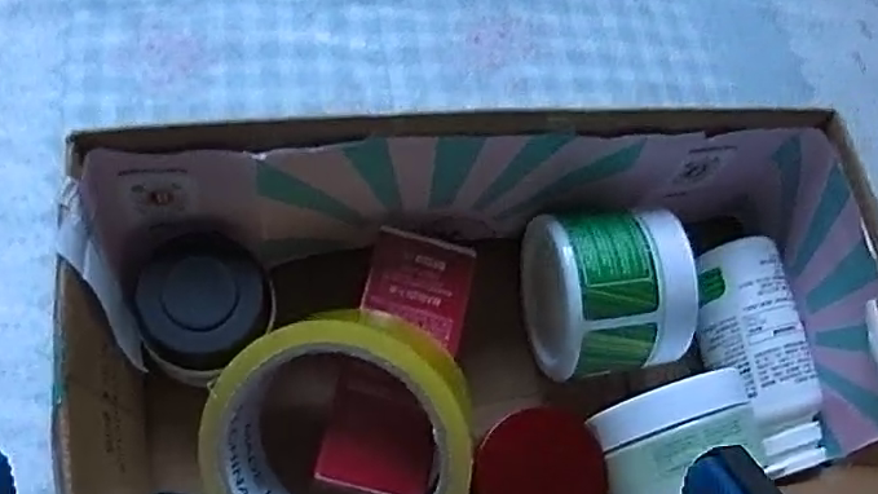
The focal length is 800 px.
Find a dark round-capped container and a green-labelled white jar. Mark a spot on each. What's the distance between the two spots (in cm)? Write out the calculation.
Dark round-capped container: pixel (197, 305), depth ≈ 29.0 cm
Green-labelled white jar: pixel (610, 292), depth ≈ 28.8 cm
Offset in the image plane ≈ 15.5 cm
Depth offset = 29.0 − 28.8 = 0.2 cm
Straight-line distance = √(offset in the image plane² + depth offset²) = √(15.5² + 0.2²) = 15.5 cm
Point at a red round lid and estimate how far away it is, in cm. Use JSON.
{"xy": [539, 473], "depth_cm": 28.5}
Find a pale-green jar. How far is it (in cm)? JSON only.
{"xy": [675, 441], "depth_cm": 27.2}
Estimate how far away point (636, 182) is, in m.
0.321
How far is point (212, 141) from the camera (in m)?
0.272
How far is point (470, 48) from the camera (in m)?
0.411
